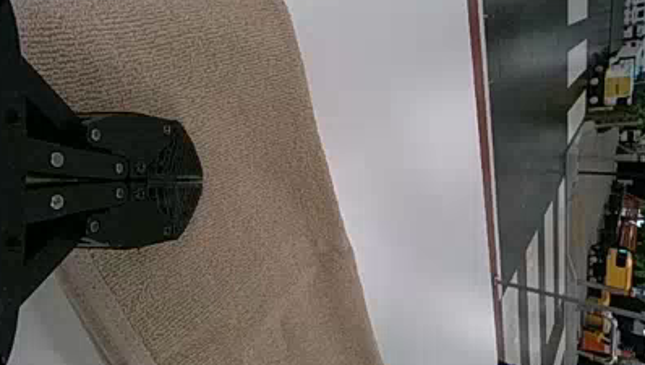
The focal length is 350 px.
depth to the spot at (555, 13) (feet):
16
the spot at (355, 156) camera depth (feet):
1
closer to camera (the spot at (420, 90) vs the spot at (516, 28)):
spot at (420, 90)
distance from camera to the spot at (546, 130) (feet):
15
